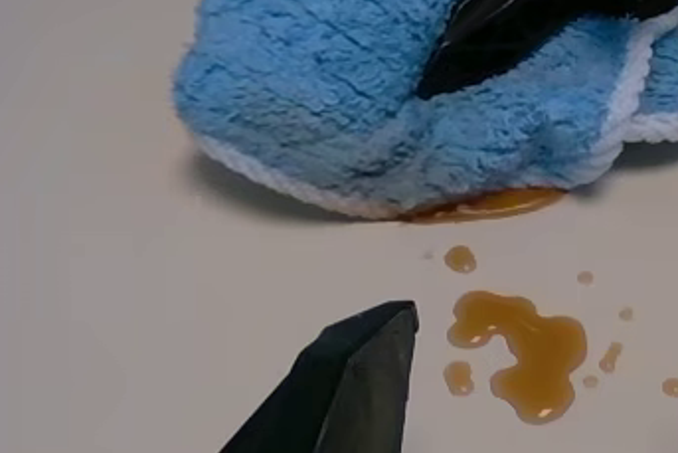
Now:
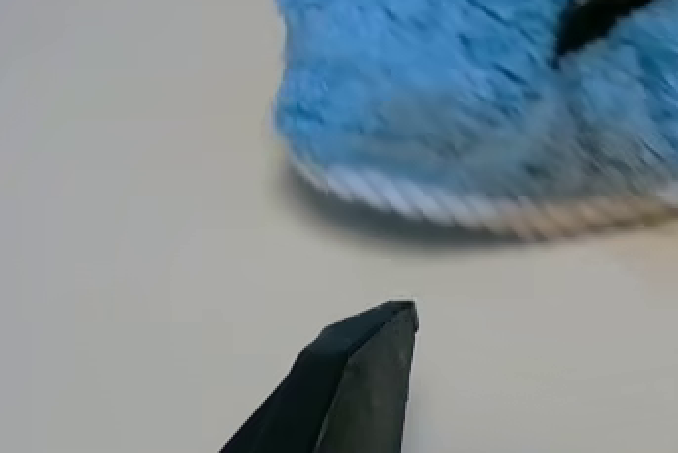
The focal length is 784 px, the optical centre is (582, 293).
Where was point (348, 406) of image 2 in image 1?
on the gripper
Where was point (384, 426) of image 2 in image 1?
on the gripper
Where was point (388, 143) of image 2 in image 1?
moved
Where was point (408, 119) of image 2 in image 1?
moved
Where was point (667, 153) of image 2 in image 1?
moved
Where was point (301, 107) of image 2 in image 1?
moved
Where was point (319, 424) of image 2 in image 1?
on the gripper
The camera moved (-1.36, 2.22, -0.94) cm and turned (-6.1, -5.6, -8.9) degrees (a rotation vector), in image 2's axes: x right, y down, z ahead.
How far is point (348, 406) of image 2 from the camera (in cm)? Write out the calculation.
Match in image 1: it moves with the camera, so can't triangulate
Depth by eye: about 9.4 cm
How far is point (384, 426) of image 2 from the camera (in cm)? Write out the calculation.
Match in image 1: it moves with the camera, so can't triangulate
Depth by eye: about 10.6 cm
